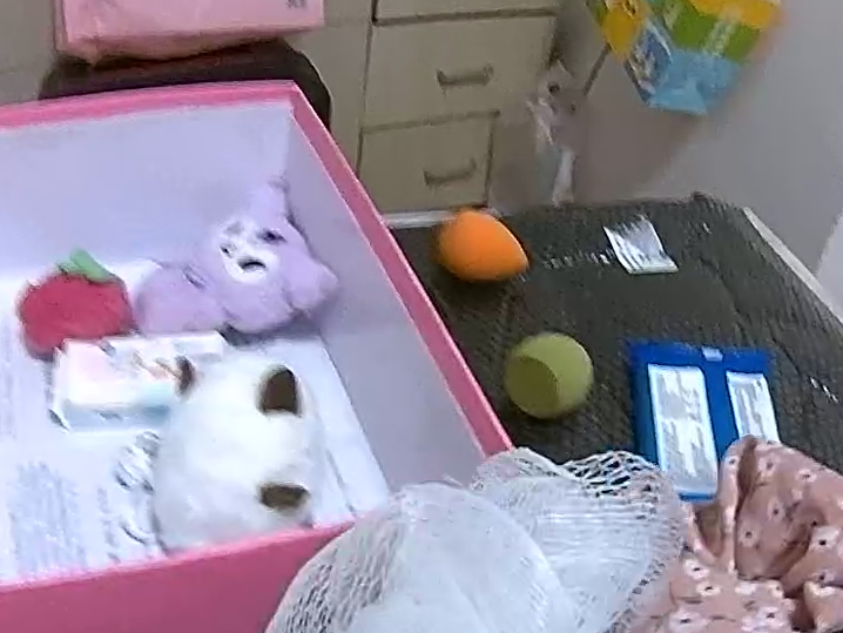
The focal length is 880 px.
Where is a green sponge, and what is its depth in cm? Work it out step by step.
Position in the image: (551, 376)
Edge pixels: (503, 376), (594, 376)
Span in the image = 594 - 503 = 91 px
Actual span ≈ 4.6 cm
Depth = focal length × actual span / span in the image = 880 × 4.6 / 91 = 44.5 cm
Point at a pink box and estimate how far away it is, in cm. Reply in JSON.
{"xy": [143, 620], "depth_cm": 23.9}
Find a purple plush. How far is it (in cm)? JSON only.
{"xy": [236, 271], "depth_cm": 42.3}
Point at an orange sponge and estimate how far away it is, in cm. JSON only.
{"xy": [480, 248], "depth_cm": 50.2}
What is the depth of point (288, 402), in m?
0.329
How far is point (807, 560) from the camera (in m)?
0.178
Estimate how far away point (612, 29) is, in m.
1.092
